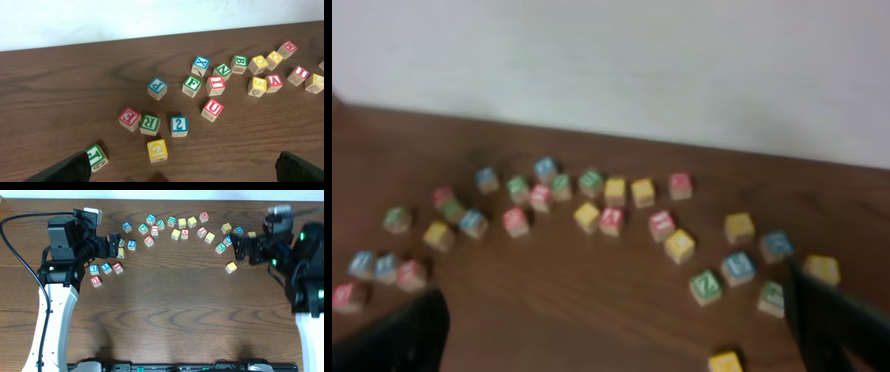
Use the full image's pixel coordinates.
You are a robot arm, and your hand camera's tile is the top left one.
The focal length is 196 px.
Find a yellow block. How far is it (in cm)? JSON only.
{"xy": [157, 150], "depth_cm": 33.0}
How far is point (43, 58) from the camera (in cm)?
43.2
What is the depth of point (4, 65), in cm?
41.4
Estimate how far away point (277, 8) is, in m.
0.513
